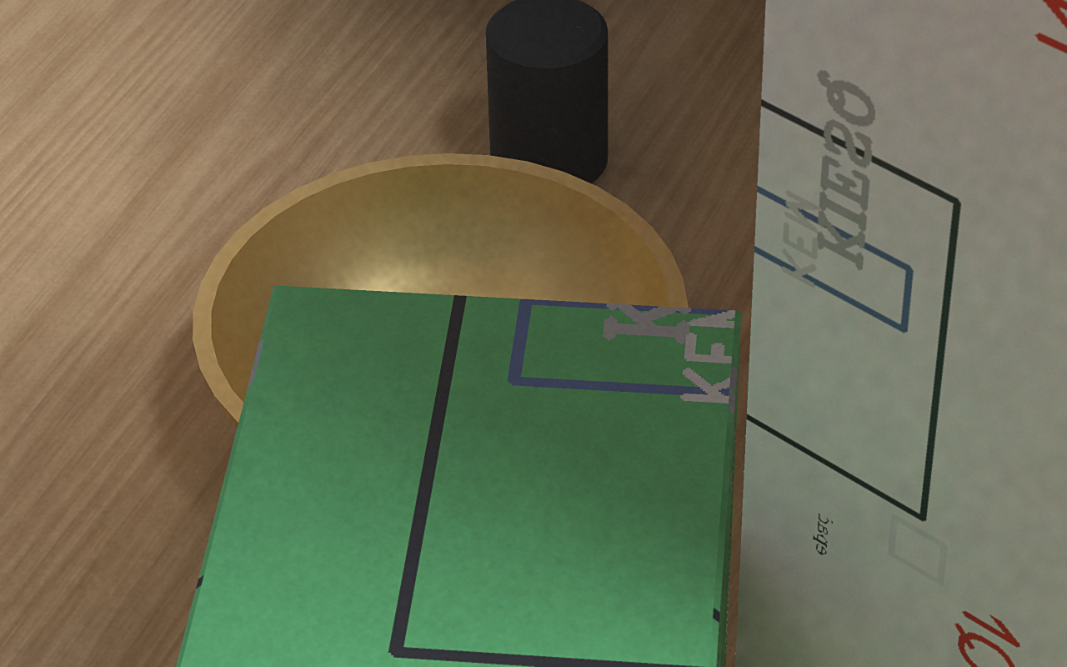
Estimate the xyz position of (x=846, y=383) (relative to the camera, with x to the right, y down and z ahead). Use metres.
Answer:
(0.035, 0.006, 0.316)

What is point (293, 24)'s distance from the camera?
557 millimetres

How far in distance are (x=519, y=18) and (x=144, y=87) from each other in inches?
3.27

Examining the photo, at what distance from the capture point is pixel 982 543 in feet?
1.03

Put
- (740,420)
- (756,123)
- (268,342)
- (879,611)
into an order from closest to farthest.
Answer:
(879,611) → (268,342) → (740,420) → (756,123)

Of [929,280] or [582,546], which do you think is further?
[582,546]

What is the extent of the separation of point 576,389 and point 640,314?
17mm

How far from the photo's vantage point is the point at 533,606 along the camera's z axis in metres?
0.34

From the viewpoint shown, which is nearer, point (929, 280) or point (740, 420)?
point (929, 280)

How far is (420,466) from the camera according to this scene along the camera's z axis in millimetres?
356

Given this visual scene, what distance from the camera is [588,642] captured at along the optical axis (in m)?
0.33

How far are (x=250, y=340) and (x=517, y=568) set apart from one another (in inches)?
5.39

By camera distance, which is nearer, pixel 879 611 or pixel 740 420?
pixel 879 611

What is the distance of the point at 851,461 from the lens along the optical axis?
323 millimetres

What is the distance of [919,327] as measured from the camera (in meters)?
0.30

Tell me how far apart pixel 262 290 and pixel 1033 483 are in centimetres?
20.0

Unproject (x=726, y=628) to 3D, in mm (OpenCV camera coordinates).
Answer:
(28, 43, 406)

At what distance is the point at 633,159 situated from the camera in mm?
524

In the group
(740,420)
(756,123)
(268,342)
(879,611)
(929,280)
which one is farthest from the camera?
(756,123)

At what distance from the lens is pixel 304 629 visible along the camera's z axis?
33.6 centimetres

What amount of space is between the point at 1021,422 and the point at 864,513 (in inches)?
1.29

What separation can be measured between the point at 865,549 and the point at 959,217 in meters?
0.06

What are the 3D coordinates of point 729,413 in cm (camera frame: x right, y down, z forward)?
(2.5, 1.0, 36.2)
